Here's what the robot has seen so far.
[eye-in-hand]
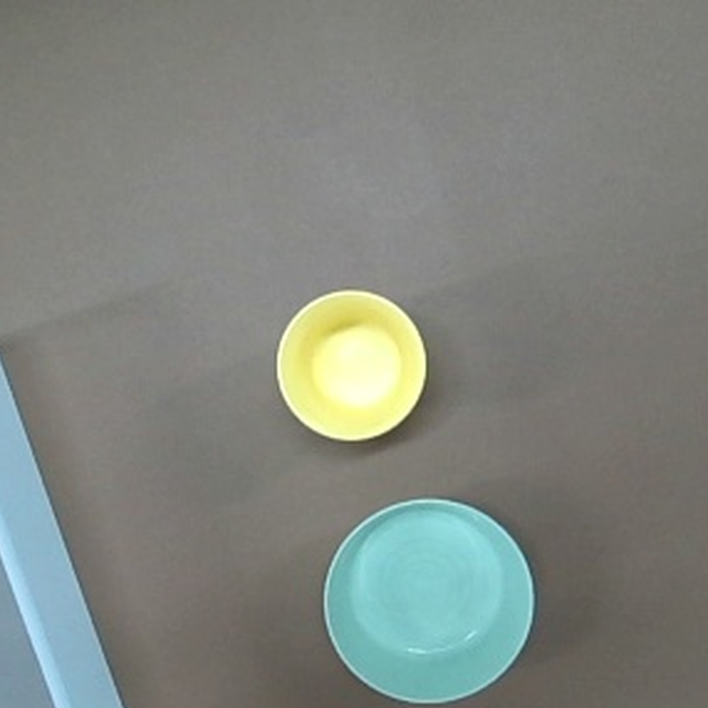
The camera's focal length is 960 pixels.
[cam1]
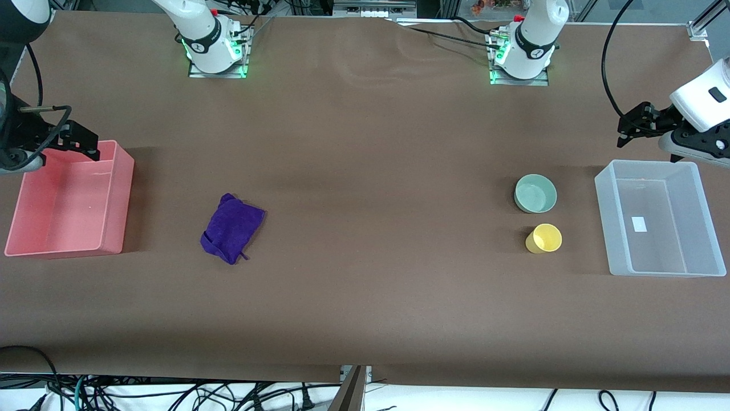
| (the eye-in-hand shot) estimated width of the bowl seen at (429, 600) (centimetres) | 12.4 |
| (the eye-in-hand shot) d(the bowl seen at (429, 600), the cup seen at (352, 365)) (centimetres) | 15.1 |
